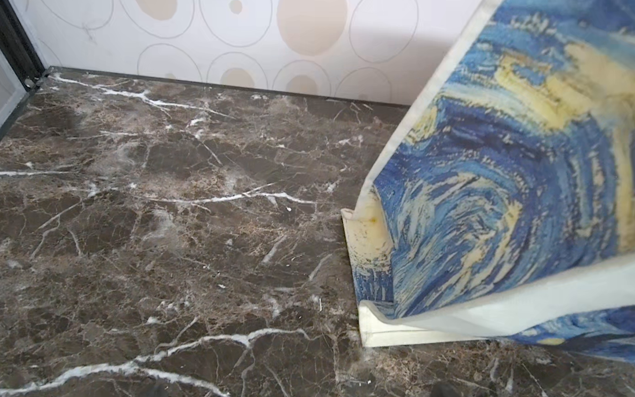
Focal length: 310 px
between the surface at (133, 93) and the surface at (552, 258) which is further from camera -> surface at (133, 93)
From the surface at (552, 258), how far is the surface at (133, 93)? Give it in inches. A rough figure will do. Number only. -> 20
Tell me if the surface at (247, 297) is nearer to the camera than 7.6 in. Write 1 for yes and 0 for no. -> 0
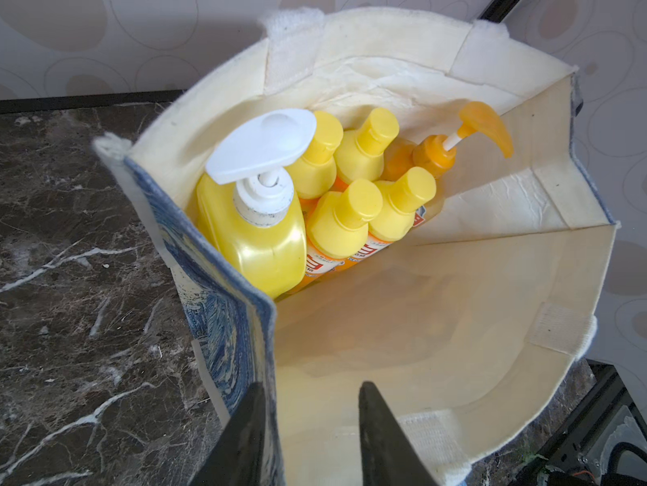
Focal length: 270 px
between the surface at (531, 159) and the surface at (74, 278) which is further from camera -> surface at (74, 278)
From the surface at (411, 54), how far is the surface at (267, 432)? Give it in inches. A rough figure will do. Number only. -> 9
Tell me if the surface at (497, 105) is nearer to the camera than 4.1 in. Write 1 for yes and 0 for no. -> 0
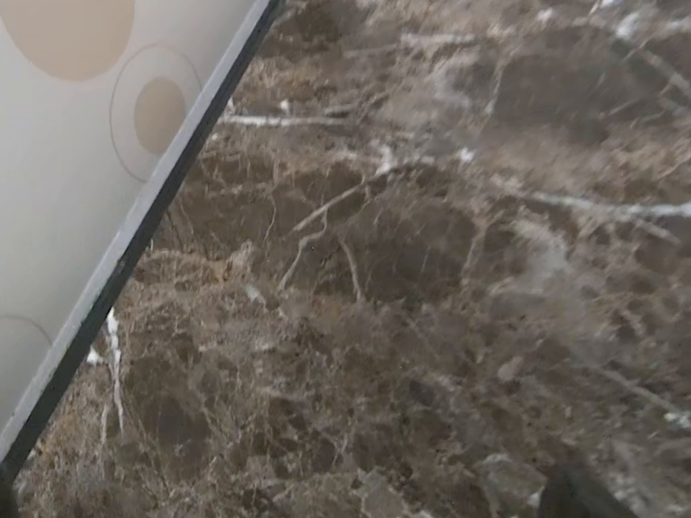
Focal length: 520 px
between the surface at (103, 359) and the surface at (91, 228) which is further from camera -> surface at (91, 228)
From the surface at (369, 451), how far is the surface at (421, 66)? Give it in inches. A rough figure will do. Number only. -> 8
Tell me if the surface at (401, 384) is nearer to the camera than 5 in. Write 1 for yes and 0 for no. -> 0
